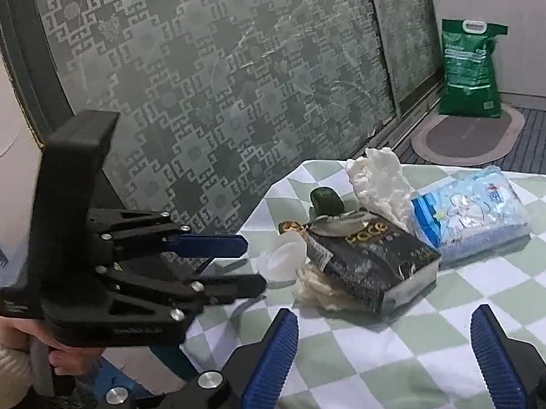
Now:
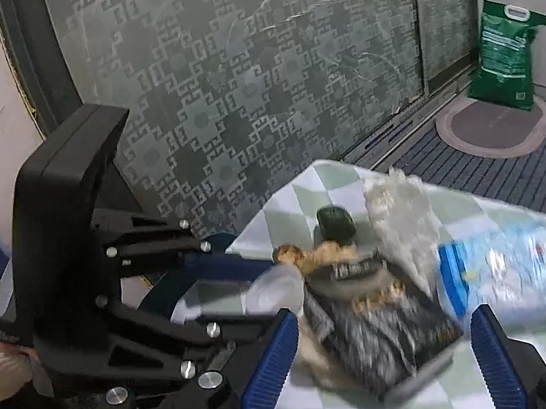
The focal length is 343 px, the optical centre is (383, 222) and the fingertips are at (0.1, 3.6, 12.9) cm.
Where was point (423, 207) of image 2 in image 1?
[395, 169]
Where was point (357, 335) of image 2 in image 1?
[353, 258]
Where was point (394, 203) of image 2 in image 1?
[372, 175]
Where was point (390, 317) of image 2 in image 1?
[377, 244]
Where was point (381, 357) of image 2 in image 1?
[374, 270]
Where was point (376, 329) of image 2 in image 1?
[367, 253]
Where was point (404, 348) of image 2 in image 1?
[391, 263]
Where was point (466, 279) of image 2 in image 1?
[437, 218]
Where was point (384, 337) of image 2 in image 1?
[374, 257]
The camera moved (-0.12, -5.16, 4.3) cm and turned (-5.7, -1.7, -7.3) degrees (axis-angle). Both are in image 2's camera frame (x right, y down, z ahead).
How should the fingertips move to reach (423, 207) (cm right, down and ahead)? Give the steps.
Match in image 1: (395, 169)
Lens distortion: small
Corrected for the turn = (395, 169) rotated by (5.7, 1.7, 7.3) degrees = (415, 136)
Parallax in y = 136 − 207 = -71 px
Pixels from centre = 136 − 222 = -86 px
Depth = (focal length × move down − pixels from centre × move ahead) ÷ parallax = (343 × (-5.16) − (-86) × 4.3) ÷ (-71) = (-1769.88 − (-369.8)) ÷ (-71) = -1400.08 ÷ (-71) = 19.7 cm
Right of the camera = (x − centre x) × depth ÷ focal length = (423 − 383) × 19.7 ÷ 343 = 2.3 cm
Down from the camera = (y − centre y) × depth ÷ focal length = (207 − 222) × 19.7 ÷ 343 = -0.9 cm
From the fingertips = (right, down, depth) − fingertips = (2.3, -0.9, 19.7) − (0.1, 3.6, 12.9) = (2.2, -4.5, 6.8) cm
If I closed now, would that point be between the fingertips? no
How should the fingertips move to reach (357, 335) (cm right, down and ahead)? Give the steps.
Match in image 1: (353, 258)
Lens distortion: small
Corrected for the turn = (353, 258) rotated by (5.7, 1.7, 7.3) degrees = (361, 220)
Parallax in y = 220 − 335 = -115 px
Pixels from centre = 220 − 222 = -2 px
Depth = (focal length × move down − pixels from centre × move ahead) ÷ parallax = (343 × (-5.16) − (-2) × 4.3) ÷ (-115) = (-1769.88 − (-8.6)) ÷ (-115) = -1761.28 ÷ (-115) = 15.3 cm
Right of the camera ≈ -1.2 cm
Down from the camera ≈ 5.3 cm
From the fingertips = (right, down, depth) − fingertips = (-1.2, 5.3, 15.3) − (0.1, 3.6, 12.9) = (-1.3, 1.7, 2.4) cm
If I closed now, would that point be between the fingertips? no
